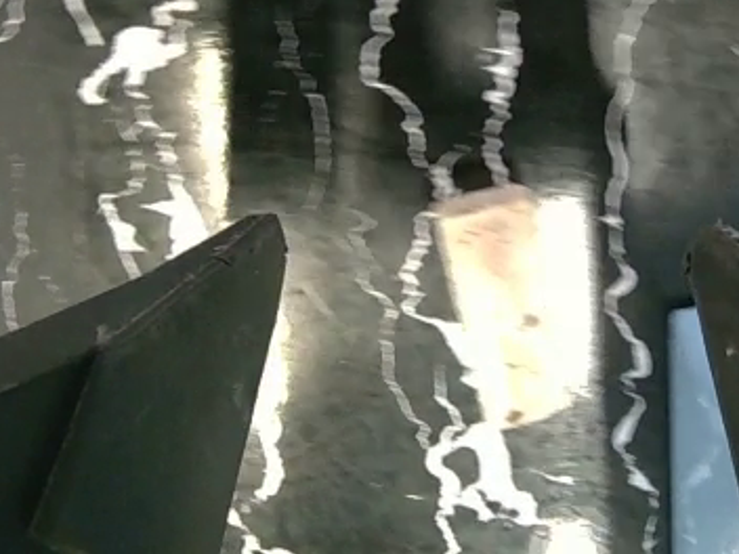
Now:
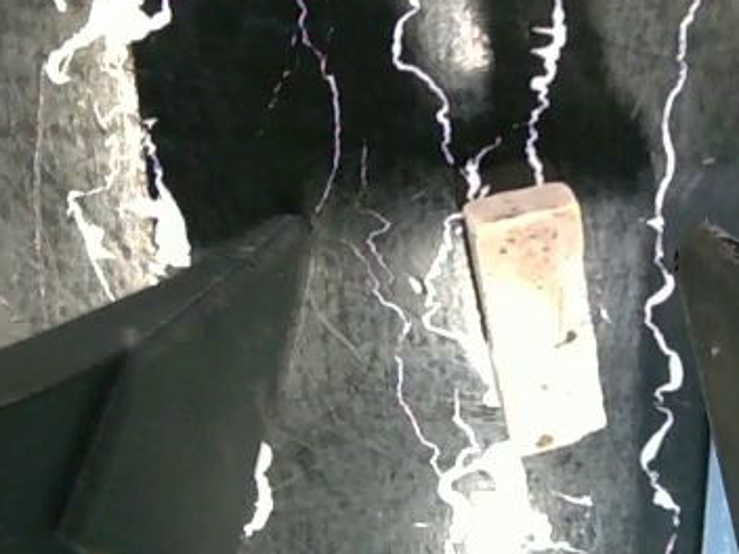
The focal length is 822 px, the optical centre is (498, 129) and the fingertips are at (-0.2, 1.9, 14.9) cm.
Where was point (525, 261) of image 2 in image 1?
[487, 252]
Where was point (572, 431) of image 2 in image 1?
[539, 407]
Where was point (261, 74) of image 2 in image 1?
[255, 94]
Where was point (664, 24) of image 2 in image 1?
[603, 43]
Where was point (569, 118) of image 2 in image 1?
[525, 127]
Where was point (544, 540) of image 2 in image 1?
[529, 516]
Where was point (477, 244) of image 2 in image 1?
[444, 237]
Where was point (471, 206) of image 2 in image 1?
[436, 204]
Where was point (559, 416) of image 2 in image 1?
[526, 393]
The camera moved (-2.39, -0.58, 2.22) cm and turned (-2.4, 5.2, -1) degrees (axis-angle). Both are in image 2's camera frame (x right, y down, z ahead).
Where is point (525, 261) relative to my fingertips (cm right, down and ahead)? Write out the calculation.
In image 1: (487, 252)
Lens distortion: small
Corrected for the turn = (487, 252) rotated by (2.4, -5.2, 1) degrees = (410, 217)
Parallax in x = 410 − 525 = -115 px
Pixels from centre = 410 − 498 = -88 px
Depth = (focal length × move right − pixels from centre × move ahead) ÷ parallax = (822 × (-2.39) − (-88) × 2.22) ÷ (-115) = (-1964.58 − (-195.36)) ÷ (-115) = -1769.22 ÷ (-115) = 15.4 cm
Right of the camera = (x − centre x) × depth ÷ focal length = (525 − 498) × 15.4 ÷ 822 = 0.5 cm
Down from the camera = (y − centre y) × depth ÷ focal length = (261 − 129) × 15.4 ÷ 822 = 2.5 cm
Offset = (right, down, depth) − fingertips = (0.5, 2.5, 15.4) − (-0.2, 1.9, 14.9) = (0.7, 0.6, 0.5) cm
Between the fingers? yes
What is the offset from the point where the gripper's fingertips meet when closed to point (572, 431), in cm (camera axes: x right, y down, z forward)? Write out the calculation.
In image 1: (539, 407)
Lens distortion: small
Corrected for the turn = (539, 407) rotated by (2.4, -5.2, 1) degrees = (460, 369)
Parallax in x = 460 − 572 = -112 px
Pixels from centre = 460 − 498 = -38 px
Depth = (focal length × move right − pixels from centre × move ahead) ÷ parallax = (822 × (-2.39) − (-38) × 2.22) ÷ (-112) = (-1964.58 − (-84.36)) ÷ (-112) = -1880.22 ÷ (-112) = 16.8 cm
Right of the camera = (x − centre x) × depth ÷ focal length = (572 − 498) × 16.8 ÷ 822 = 1.5 cm
Down from the camera = (y − centre y) × depth ÷ focal length = (431 − 129) × 16.8 ÷ 822 = 6.2 cm
Offset = (right, down, depth) − fingertips = (1.5, 6.2, 16.8) − (-0.2, 1.9, 14.9) = (1.7, 4.3, 1.9) cm
Between the fingers? no
